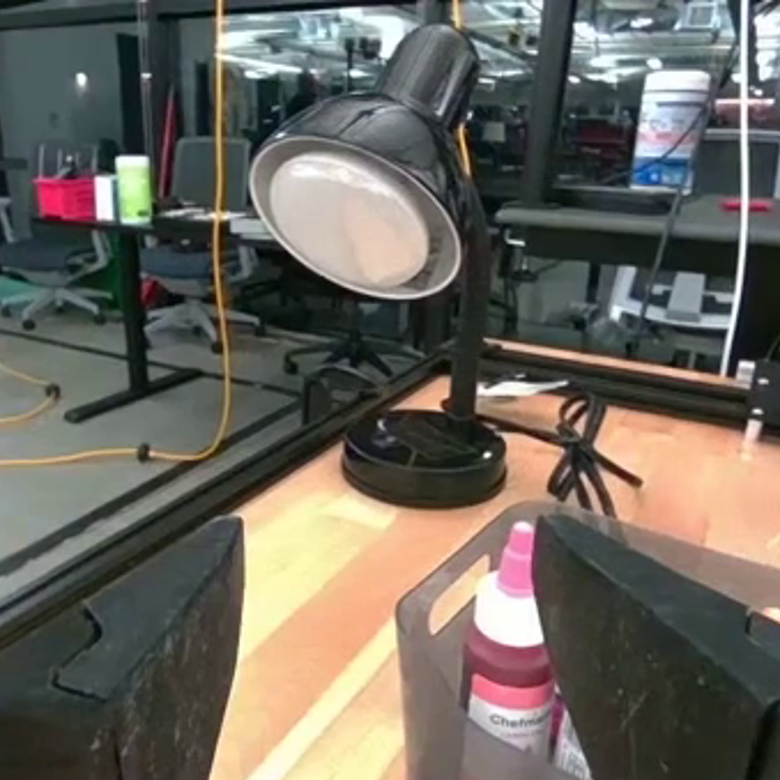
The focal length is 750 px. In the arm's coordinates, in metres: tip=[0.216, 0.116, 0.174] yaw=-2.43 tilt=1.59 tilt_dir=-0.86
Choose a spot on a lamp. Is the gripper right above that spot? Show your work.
Lamp: pixel (378, 208)
Where the gripper would land: below the image
Error right in the image ≈ 0.014 m
Error up in the image ≈ 0.300 m
Image right, in the arm's axes = (cos(yaw), sin(yaw)) = (cos(-2.43), sin(-2.43)) = (-0.757, -0.653)
Image up, in the arm's axes = (-sin(yaw), cos(yaw)) = (0.653, -0.757)
Move = error right × image right + error up × image up = 0.014 × (-0.757, -0.653) + 0.300 × (0.653, -0.757) = (0.185, -0.236) m
Target = tip + move = (0.216, 0.116) + (0.185, -0.236) = (0.401, -0.120) m
Length of the move = √(0.185² + (-0.236)²) = 0.300 m
Lined up (within 0.02 m)? 0.300 ≥ 0.02, so no
